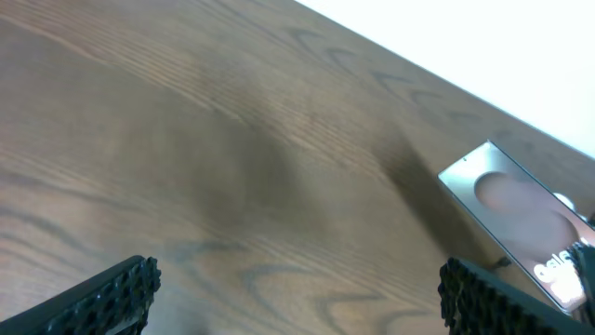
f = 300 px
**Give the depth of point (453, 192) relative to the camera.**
0.321 metres

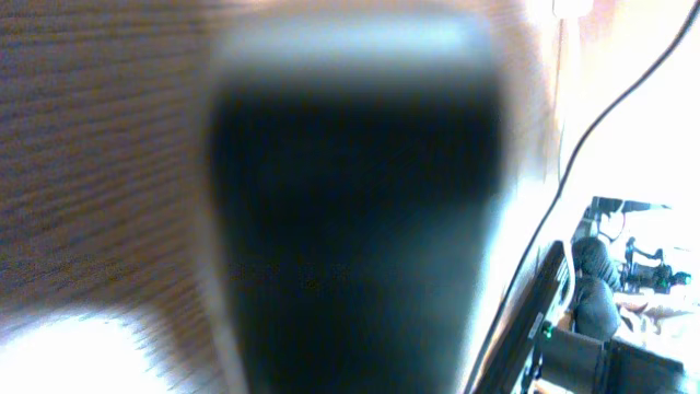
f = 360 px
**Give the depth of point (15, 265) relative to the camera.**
0.081 metres

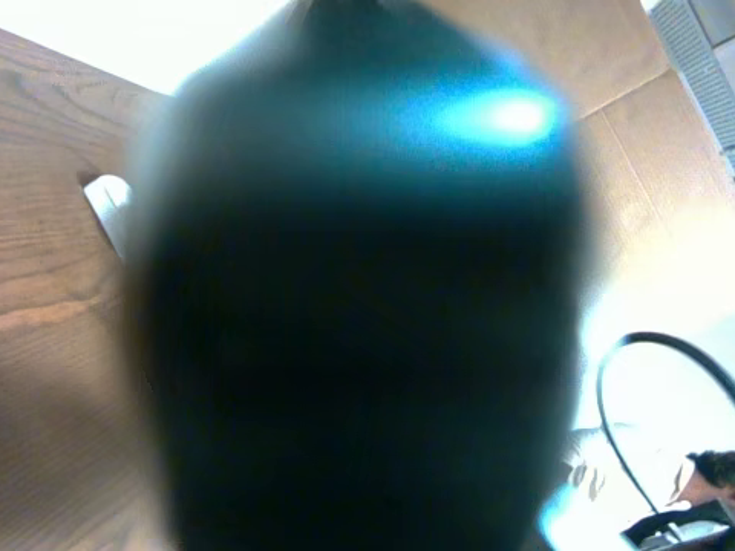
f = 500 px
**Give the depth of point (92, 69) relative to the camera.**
0.690 metres

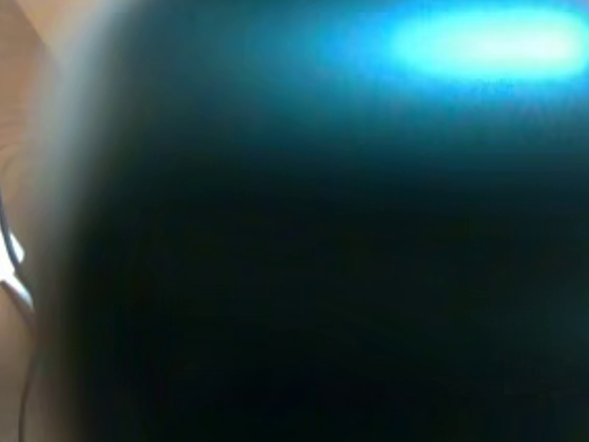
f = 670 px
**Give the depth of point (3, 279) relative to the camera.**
0.590 metres

